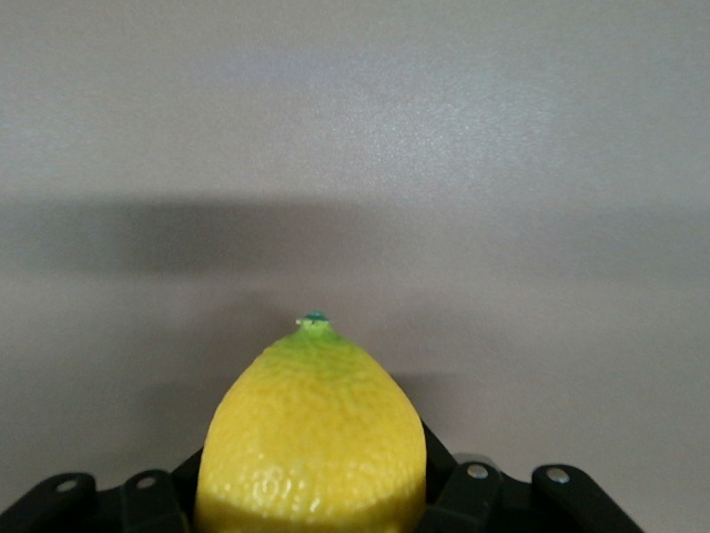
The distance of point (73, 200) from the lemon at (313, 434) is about 5 in.
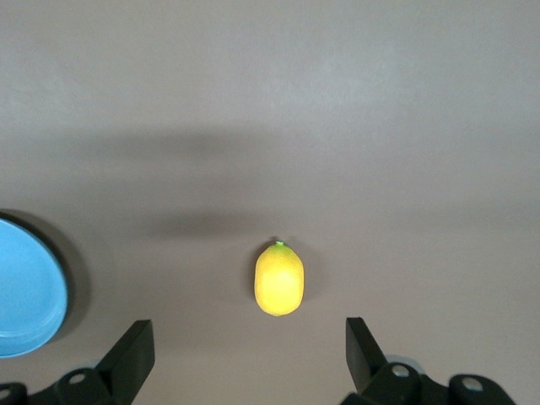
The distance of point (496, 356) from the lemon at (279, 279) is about 14 in.
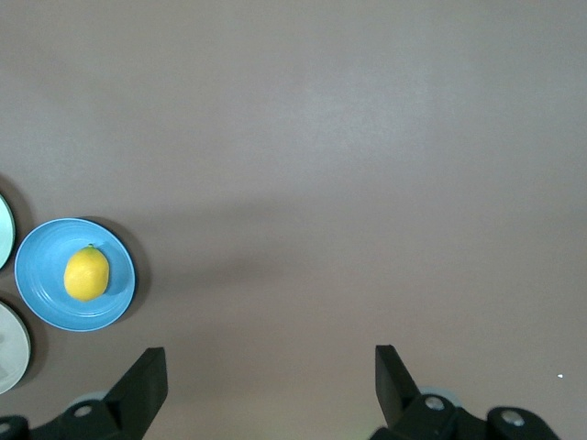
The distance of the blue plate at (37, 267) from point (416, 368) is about 27 in.
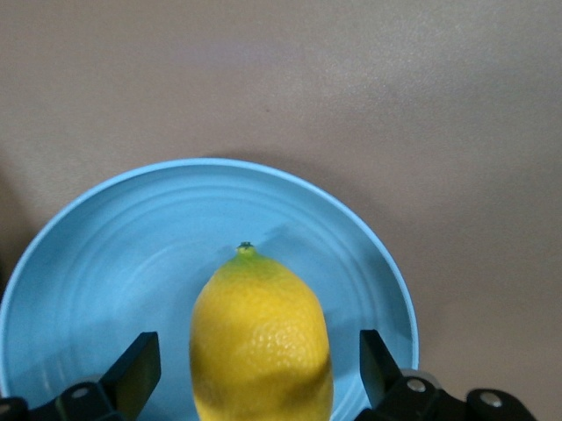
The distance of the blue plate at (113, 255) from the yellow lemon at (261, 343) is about 3 in.
